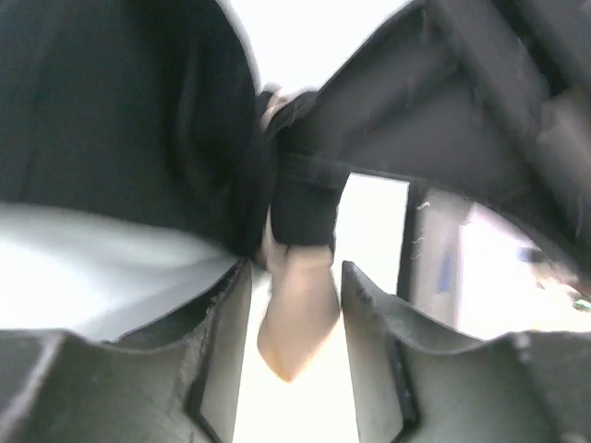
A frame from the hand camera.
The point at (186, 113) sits 0.141 m from the camera.
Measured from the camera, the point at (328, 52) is 0.214 m away.
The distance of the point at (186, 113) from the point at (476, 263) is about 0.362 m.
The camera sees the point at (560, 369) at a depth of 0.032 m.
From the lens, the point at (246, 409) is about 0.160 m away.
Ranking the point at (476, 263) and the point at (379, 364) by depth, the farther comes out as the point at (476, 263).
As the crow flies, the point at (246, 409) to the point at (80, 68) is 0.148 m.
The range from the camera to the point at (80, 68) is 0.115 m.
